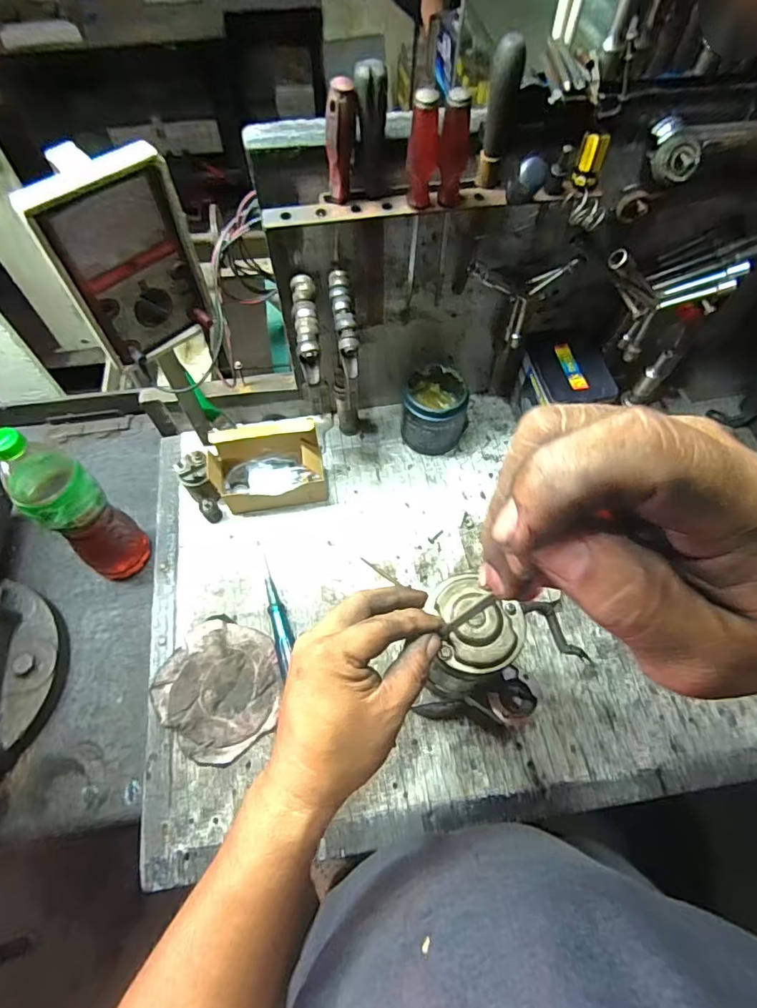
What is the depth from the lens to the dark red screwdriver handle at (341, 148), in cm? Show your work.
Opposite edges: (341, 76), (341, 204)
Real size across the view ≈ 11.2 cm
Size in pixels = 204 − 76 = 128 px
Focal length ≈ 510 px
Depth = focal length × real size / size in pixels = 510 × 11.2 / 128 = 44.6 cm
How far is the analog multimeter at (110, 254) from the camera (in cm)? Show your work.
Opposite edges: (61, 143), (184, 339)
Real size across the view ≈ 21.7 cm
Size in pixels = √((184 − 61)² + (339 − 143)²) = 231 px
Depth = focal length × real size / size in pixels = 510 × 21.7 / 231 = 47.9 cm
